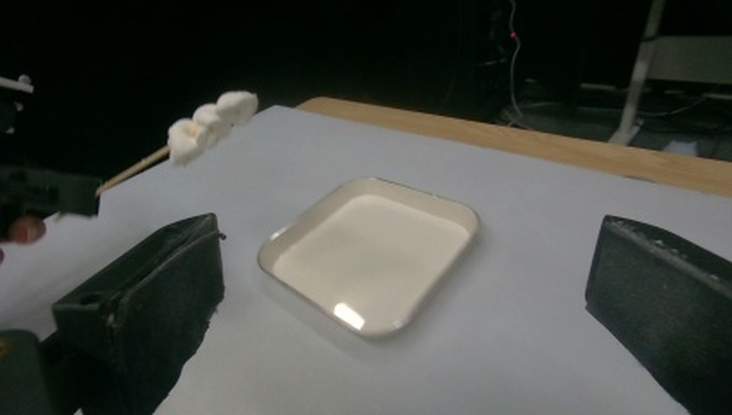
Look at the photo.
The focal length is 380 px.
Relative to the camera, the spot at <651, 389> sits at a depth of 20 cm.
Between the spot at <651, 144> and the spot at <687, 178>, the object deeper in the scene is the spot at <651, 144>.
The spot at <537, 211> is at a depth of 33 cm.
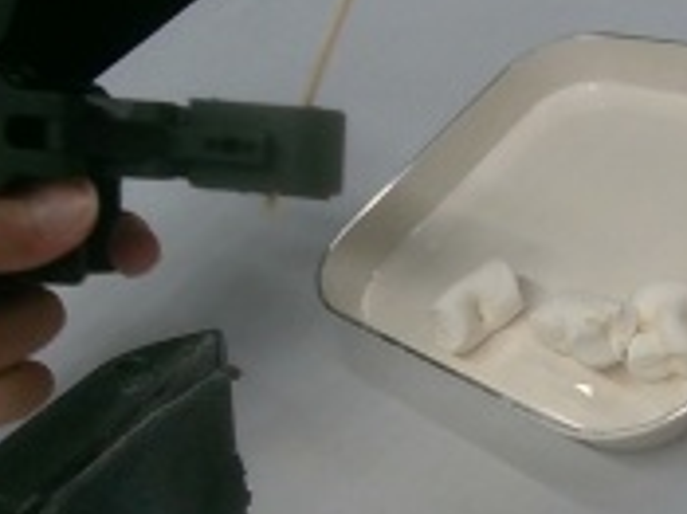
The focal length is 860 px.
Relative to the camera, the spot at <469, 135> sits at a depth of 32 cm.
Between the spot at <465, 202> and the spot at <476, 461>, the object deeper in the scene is the spot at <465, 202>.
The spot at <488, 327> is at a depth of 26 cm.
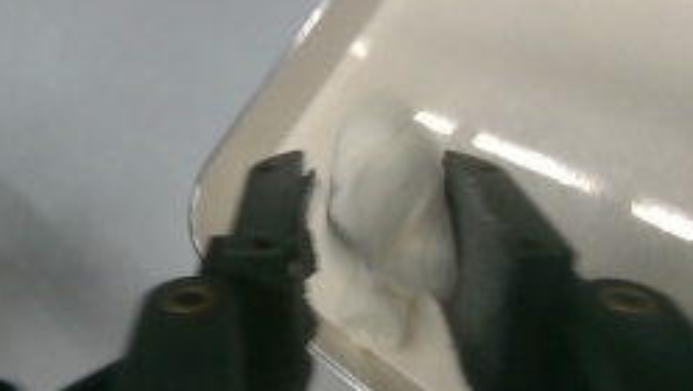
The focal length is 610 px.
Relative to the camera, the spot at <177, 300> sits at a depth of 7 cm.
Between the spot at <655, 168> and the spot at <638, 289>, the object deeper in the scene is the spot at <655, 168>.
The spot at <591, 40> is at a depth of 18 cm.
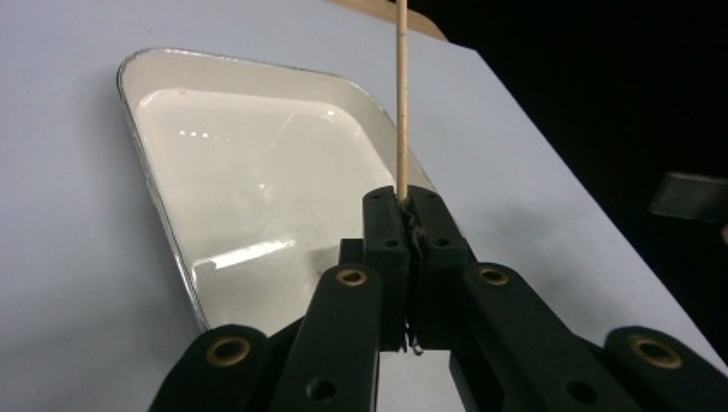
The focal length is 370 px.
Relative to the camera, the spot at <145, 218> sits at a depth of 14 cm.
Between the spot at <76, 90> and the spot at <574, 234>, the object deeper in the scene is the spot at <574, 234>.
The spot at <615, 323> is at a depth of 30 cm.
